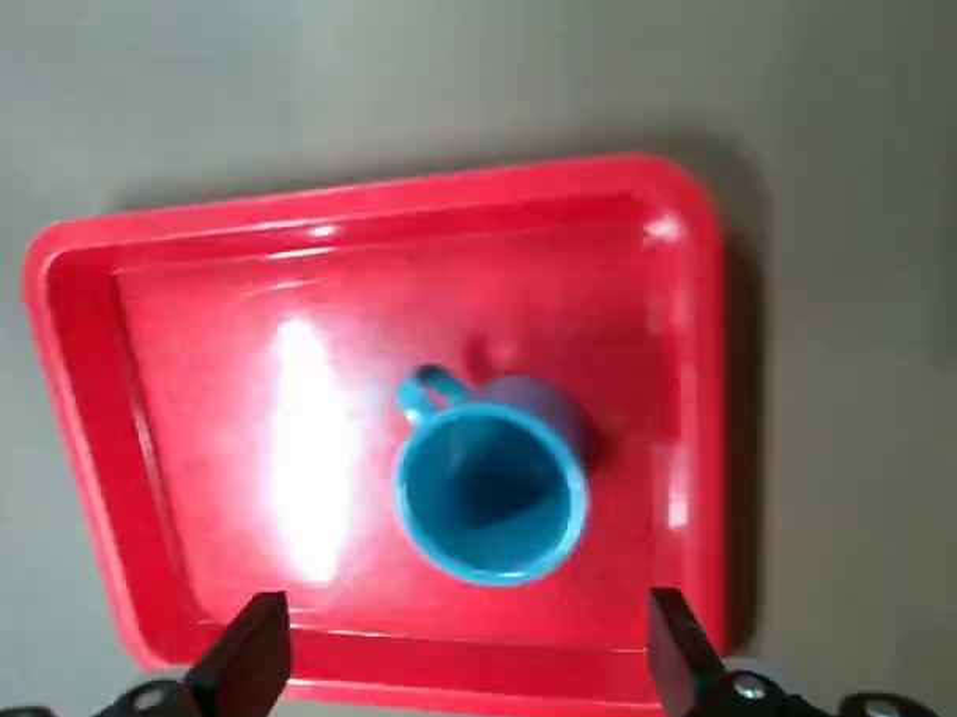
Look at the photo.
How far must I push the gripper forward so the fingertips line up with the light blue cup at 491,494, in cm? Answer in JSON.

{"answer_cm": 14.0}

